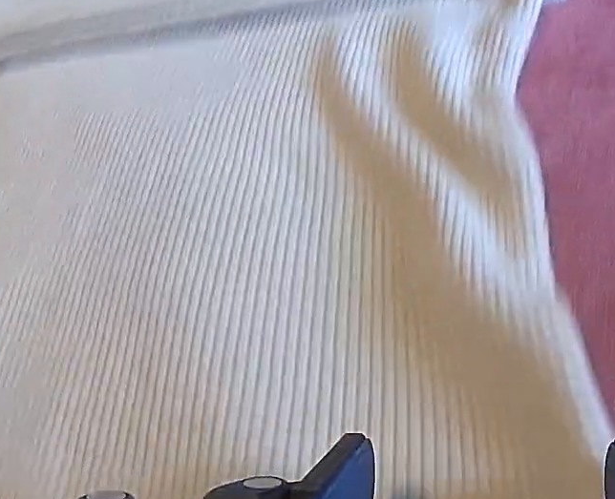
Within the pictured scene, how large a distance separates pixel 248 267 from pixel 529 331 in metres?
0.092

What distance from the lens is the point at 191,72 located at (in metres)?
0.302

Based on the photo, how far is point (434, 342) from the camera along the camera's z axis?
0.189 meters

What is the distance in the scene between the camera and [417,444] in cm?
17.2

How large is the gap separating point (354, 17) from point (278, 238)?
12.0 cm

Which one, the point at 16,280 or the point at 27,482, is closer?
the point at 27,482

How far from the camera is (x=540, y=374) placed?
0.170 meters

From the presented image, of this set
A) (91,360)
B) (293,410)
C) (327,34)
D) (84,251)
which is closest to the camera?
(293,410)

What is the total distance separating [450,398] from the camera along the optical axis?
17.7 centimetres

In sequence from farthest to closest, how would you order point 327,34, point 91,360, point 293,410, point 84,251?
1. point 327,34
2. point 84,251
3. point 91,360
4. point 293,410

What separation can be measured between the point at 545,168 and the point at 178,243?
127mm

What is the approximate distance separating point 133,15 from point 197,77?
0.241 feet

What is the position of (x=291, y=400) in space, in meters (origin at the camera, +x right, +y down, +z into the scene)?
(-0.005, 0.041, 0.191)

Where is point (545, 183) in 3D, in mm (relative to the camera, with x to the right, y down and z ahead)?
(77, -22, 222)

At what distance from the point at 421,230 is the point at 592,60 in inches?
4.31

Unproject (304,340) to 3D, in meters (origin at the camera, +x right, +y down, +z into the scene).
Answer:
(-0.001, 0.026, 0.203)

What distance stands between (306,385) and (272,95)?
13.1 cm

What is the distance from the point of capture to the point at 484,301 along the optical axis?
19.1cm

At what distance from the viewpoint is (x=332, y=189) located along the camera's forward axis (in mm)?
238

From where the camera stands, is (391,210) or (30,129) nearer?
(391,210)

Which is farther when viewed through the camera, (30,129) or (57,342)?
(30,129)

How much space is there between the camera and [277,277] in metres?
0.220

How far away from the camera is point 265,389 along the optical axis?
196 millimetres
